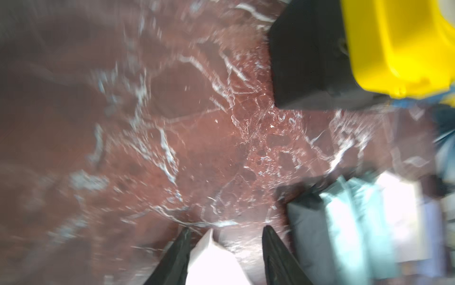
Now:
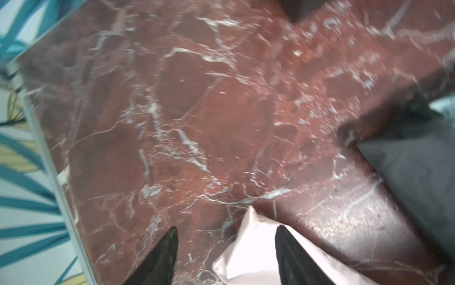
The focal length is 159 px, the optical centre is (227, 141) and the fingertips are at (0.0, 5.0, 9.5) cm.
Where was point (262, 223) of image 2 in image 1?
[215, 246]
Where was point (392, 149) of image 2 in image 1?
[304, 213]
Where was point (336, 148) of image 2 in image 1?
[272, 200]
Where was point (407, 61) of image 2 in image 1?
[314, 164]
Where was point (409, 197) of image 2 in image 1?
[301, 245]
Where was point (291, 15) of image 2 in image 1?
[276, 101]
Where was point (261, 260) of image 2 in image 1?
out of view
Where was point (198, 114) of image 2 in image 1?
[188, 127]
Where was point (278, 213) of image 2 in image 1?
[221, 242]
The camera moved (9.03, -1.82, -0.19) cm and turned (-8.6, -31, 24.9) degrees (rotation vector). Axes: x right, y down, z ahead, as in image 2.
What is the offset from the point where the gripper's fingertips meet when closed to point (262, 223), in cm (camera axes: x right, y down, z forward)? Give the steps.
In image 1: (215, 246)
Lens distortion: small
Corrected for the turn = (215, 246) rotated by (8.6, 31, -24.9) degrees = (349, 206)
Disparity in x = 349 − 262 = 87 px
Pixels from centre = 349 − 227 = 122 px
Depth = (focal length × move right − pixels from centre × move ahead) ÷ disparity = (159 × 9.03 − 122 × (-0.19)) ÷ 87 = (1435.77 − (-23.18)) ÷ 87 = 1458.95 ÷ 87 = 16.8 cm
Right of the camera ≈ 3.7 cm
Down from the camera ≈ 8.1 cm
Offset = (right, down, depth) − fingertips = (3.7, 8.1, 16.8) − (0.0, 5.0, 9.5) = (3.7, 3.1, 7.3) cm
Would the fingertips close on that exact spot? no
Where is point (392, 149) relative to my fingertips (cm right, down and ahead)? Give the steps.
In image 1: (304, 213)
Lens distortion: small
Corrected for the turn = (304, 213) rotated by (8.6, 31, -24.9) degrees = (500, 136)
Disparity in x = 500 − 392 = 108 px
Pixels from centre = 500 − 227 = 273 px
Depth = (focal length × move right − pixels from centre × move ahead) ÷ disparity = (159 × 9.03 − 273 × (-0.19)) ÷ 108 = (1435.77 − (-51.87)) ÷ 108 = 1487.64 ÷ 108 = 13.8 cm
Right of the camera = (x − centre x) × depth ÷ focal length = (392 − 227) × 13.8 ÷ 159 = 14.3 cm
Down from the camera = (y − centre y) × depth ÷ focal length = (149 − 141) × 13.8 ÷ 159 = 0.7 cm
Offset = (right, down, depth) − fingertips = (14.3, 0.7, 13.8) − (0.0, 5.0, 9.5) = (14.3, -4.3, 4.3) cm
Would the fingertips close on that exact spot? no
